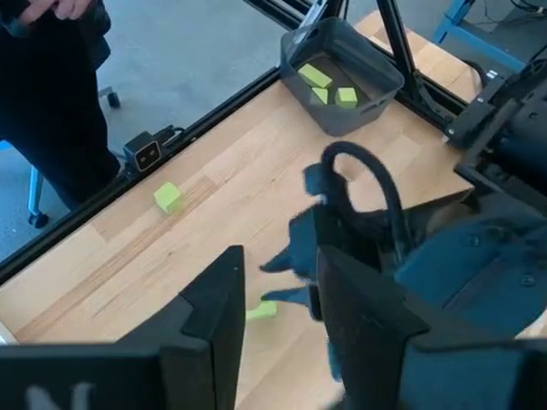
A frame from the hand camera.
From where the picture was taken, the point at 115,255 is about 51cm away.
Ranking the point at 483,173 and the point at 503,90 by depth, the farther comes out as the point at 503,90.
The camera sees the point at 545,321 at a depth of 54cm.
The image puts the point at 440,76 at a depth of 75cm.
